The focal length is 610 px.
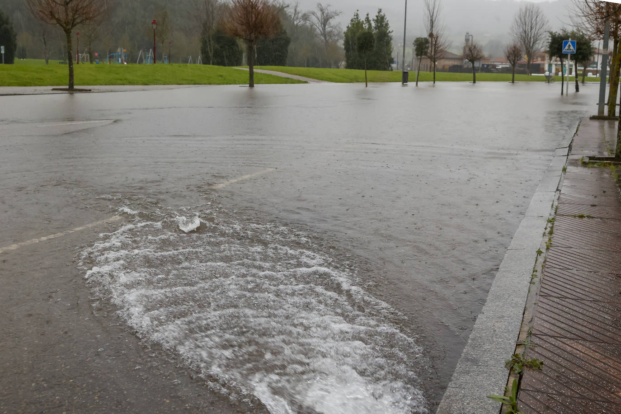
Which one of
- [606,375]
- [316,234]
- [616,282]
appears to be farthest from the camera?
[316,234]

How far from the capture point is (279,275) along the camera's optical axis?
3844mm

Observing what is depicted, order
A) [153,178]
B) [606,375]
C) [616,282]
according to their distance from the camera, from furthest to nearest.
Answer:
[153,178], [616,282], [606,375]

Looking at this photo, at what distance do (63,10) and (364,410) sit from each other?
1180 inches

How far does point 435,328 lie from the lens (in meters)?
3.17

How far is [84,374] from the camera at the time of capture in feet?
8.69

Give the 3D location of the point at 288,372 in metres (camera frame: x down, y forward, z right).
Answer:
(0.72, 2.67, -0.10)

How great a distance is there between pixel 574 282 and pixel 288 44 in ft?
239

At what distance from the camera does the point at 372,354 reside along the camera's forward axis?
284cm

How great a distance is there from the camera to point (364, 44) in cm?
4625

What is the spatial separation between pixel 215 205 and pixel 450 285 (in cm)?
266

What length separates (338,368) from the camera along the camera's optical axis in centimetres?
270

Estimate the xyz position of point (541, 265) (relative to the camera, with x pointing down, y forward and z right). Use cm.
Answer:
(37, 391, 147)

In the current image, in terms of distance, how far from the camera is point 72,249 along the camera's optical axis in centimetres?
436

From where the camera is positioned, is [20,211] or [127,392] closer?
[127,392]

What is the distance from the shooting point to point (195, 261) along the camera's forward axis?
4.11m

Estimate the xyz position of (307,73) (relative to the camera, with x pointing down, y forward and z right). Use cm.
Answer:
(-1155, 5331, -29)

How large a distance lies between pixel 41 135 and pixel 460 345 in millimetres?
9950

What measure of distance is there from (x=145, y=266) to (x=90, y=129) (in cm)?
902

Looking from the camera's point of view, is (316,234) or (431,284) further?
(316,234)

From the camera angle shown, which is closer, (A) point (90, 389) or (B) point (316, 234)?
(A) point (90, 389)

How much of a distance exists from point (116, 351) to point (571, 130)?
12.1 meters

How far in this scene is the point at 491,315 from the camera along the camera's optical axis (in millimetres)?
3207
